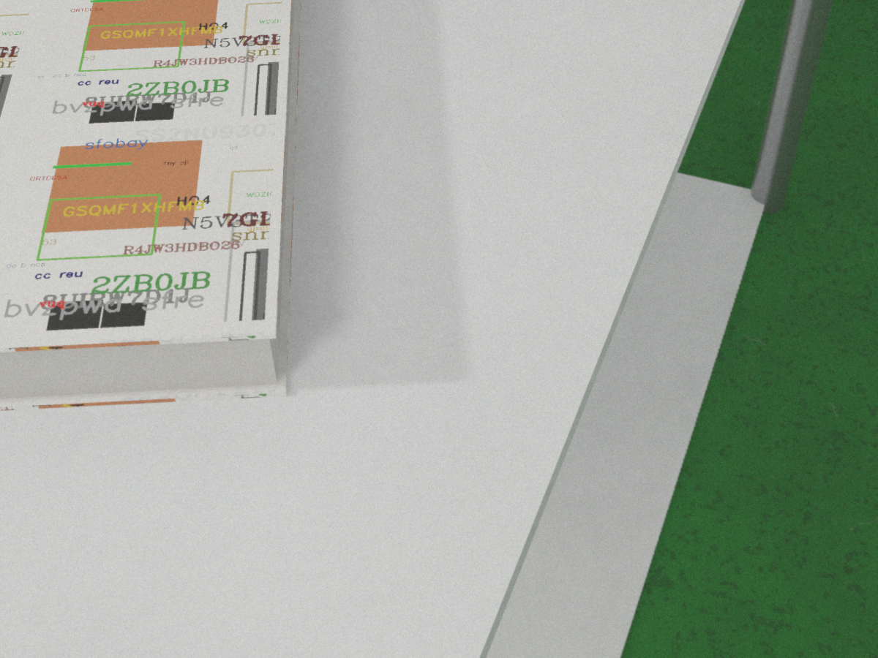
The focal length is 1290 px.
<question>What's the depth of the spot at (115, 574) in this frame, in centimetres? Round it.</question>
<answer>20 centimeters</answer>
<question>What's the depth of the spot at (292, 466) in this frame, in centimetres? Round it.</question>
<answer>22 centimeters</answer>
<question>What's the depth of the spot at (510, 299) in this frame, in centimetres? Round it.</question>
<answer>24 centimeters</answer>
